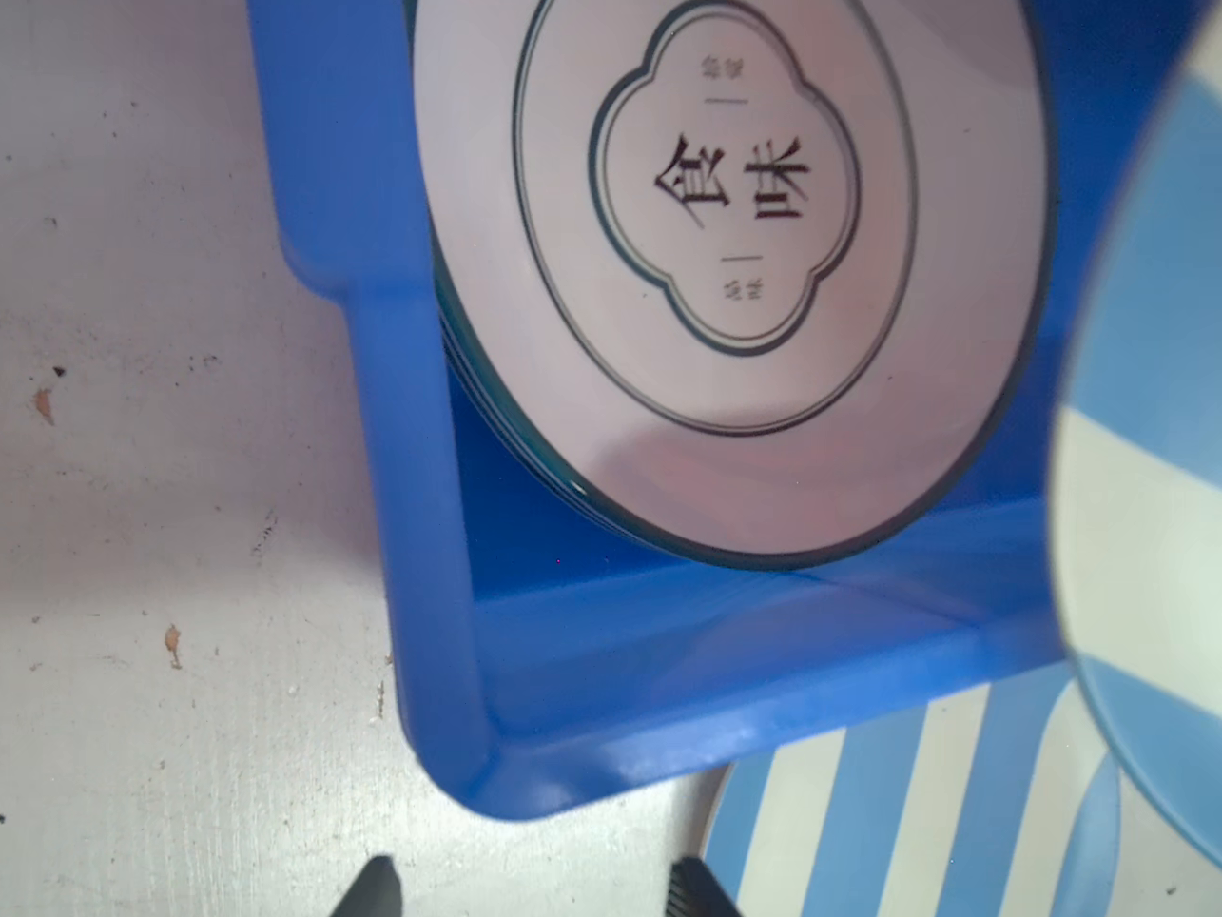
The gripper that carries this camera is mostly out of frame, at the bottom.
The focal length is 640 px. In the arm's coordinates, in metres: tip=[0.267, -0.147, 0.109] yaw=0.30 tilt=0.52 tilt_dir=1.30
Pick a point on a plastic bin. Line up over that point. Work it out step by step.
Plastic bin: at (596, 701)
Spot straight below the gripper: (428, 708)
Offset right in the picture ~ 0.015 m
Offset up in the picture ~ 0.025 m
Picture right, in the arm's axes = (cos(yaw), sin(yaw)) = (cos(0.30), sin(0.30)) = (0.955, 0.296)
Picture up, in the arm's axes = (-sin(yaw), cos(yaw)) = (-0.296, 0.955)
Move = offset right * picture right + offset up * picture up = 0.015 * (0.955, 0.296) + 0.025 * (-0.296, 0.955) = (0.007, 0.028) m
Goal = tip + move = (0.267, -0.147) + (0.007, 0.028) = (0.274, -0.119) m
Length of the move = sqrt(0.007**2 + 0.028**2) = 0.029 m
Lined up before the move (within 0.02 m)? 0.029 >= 0.02, so no
